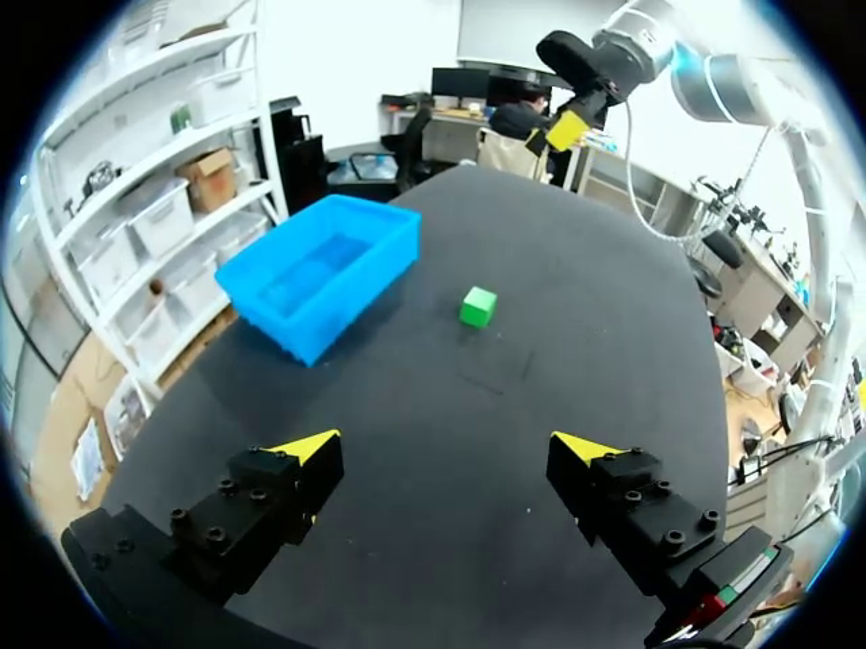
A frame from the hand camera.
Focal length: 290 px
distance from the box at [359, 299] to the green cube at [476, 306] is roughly 13.0 cm
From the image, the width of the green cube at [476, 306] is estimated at 3.7 cm.
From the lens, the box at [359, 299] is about 30.8 cm away.
